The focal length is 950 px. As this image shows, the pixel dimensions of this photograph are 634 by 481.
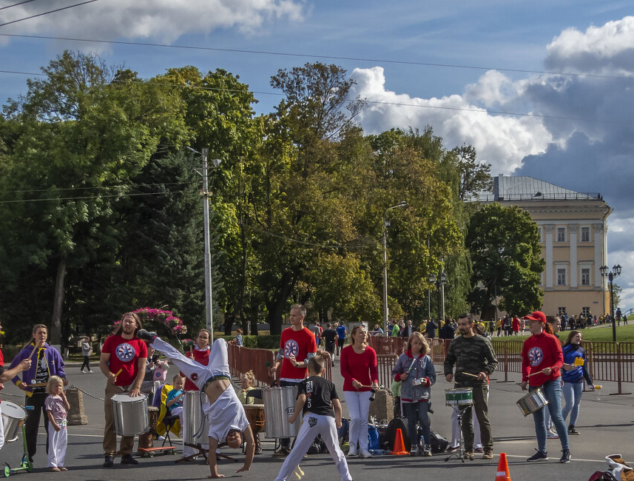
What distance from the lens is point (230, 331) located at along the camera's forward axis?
6393cm

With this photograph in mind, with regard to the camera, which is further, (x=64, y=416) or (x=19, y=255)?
(x=19, y=255)

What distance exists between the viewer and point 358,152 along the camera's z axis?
180ft

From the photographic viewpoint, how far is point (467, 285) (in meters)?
65.1

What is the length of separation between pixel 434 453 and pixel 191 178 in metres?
41.0

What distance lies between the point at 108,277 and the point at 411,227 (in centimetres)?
1733

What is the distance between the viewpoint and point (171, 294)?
50235mm

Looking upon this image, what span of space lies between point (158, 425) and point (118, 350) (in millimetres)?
2263

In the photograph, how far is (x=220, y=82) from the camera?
55675mm

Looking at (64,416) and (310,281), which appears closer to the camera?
(64,416)

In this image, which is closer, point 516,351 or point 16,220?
point 516,351

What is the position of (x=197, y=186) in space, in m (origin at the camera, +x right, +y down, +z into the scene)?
(-6.73, -3.06, 53.36)

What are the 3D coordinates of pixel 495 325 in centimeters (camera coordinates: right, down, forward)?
(1455, 691, 7721)

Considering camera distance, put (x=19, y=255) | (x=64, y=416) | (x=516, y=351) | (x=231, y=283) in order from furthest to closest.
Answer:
(x=231, y=283), (x=19, y=255), (x=516, y=351), (x=64, y=416)

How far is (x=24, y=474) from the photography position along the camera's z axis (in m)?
11.2

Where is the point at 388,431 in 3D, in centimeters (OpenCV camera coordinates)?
(104, 277, 1375)

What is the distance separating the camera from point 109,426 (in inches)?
468

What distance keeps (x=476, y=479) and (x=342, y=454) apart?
70.6 inches

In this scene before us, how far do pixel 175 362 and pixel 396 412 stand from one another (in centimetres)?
458

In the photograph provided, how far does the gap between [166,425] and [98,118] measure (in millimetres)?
35966

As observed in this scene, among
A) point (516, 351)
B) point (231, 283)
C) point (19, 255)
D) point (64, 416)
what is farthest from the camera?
point (231, 283)

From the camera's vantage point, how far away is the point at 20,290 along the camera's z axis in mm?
52044

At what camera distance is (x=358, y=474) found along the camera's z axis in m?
11.2
